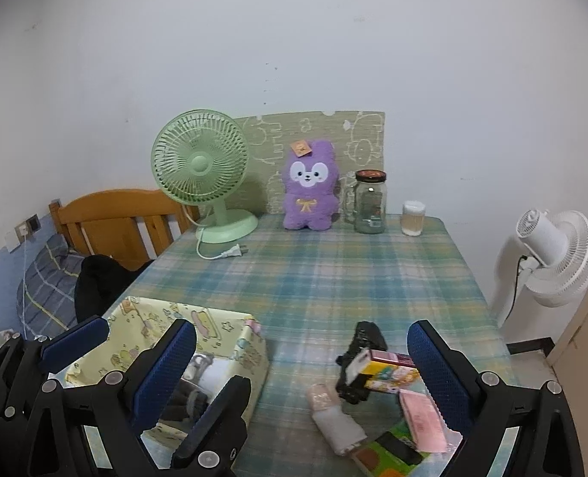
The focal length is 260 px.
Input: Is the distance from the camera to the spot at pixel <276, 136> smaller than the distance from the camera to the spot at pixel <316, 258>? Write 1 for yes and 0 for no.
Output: 0
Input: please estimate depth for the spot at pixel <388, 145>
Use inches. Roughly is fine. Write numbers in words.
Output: Twenty-four inches
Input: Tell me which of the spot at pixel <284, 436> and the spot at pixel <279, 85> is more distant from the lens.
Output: The spot at pixel <279, 85>
